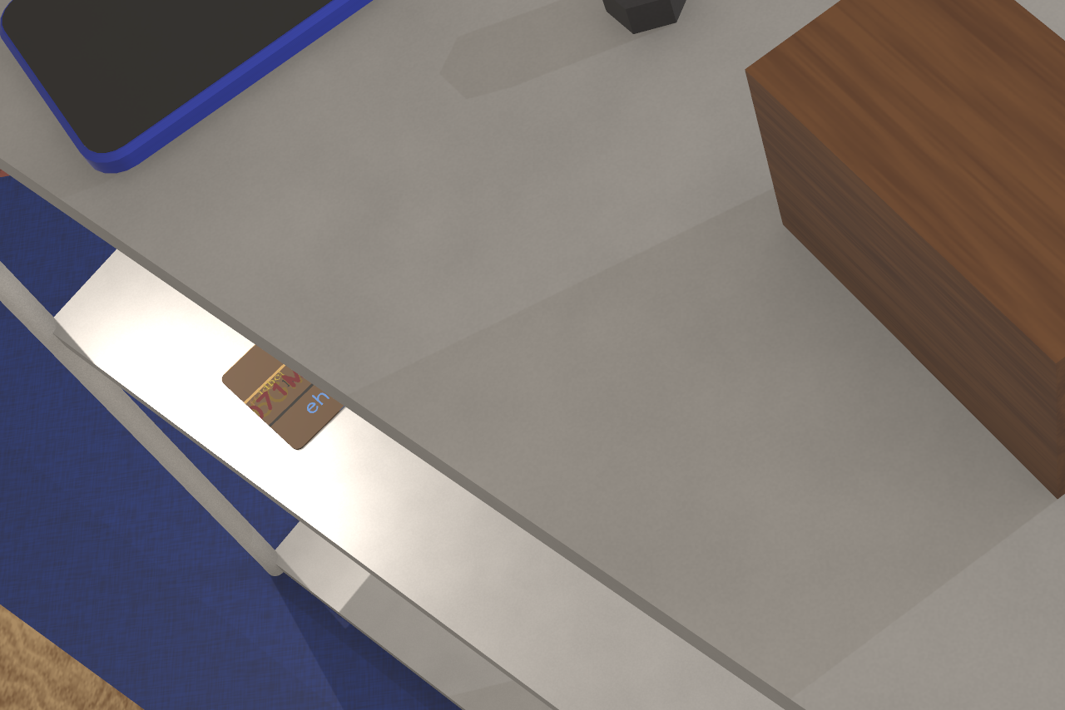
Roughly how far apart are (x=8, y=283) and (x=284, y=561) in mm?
308

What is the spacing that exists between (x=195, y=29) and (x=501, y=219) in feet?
0.353

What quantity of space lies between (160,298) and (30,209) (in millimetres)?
463

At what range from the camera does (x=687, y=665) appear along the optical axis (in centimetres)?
65.7

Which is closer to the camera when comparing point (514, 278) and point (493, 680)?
point (514, 278)

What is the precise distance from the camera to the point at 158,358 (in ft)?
2.567

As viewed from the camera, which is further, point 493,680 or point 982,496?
point 493,680

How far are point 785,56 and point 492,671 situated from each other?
0.642 meters

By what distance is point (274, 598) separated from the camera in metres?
1.033

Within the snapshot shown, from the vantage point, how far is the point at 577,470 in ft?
1.321

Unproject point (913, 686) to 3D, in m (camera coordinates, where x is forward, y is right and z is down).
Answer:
(0.361, 0.075, 0.065)

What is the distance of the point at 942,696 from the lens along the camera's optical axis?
1.176 ft

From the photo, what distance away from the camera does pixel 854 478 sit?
385 mm

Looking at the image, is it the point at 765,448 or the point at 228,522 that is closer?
the point at 765,448

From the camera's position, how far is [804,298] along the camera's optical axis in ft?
1.342

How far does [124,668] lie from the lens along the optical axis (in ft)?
3.399

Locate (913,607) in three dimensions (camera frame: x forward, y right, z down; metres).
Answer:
(0.369, 0.077, 0.051)

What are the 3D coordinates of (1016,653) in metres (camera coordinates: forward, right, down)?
(0.359, 0.095, 0.059)

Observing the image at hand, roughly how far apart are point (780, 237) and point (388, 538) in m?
0.330

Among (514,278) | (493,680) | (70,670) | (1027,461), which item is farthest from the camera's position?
(493,680)

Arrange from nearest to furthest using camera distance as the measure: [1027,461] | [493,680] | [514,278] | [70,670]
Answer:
1. [1027,461]
2. [514,278]
3. [70,670]
4. [493,680]

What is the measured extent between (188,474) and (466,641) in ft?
0.949

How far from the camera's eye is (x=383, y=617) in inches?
39.22
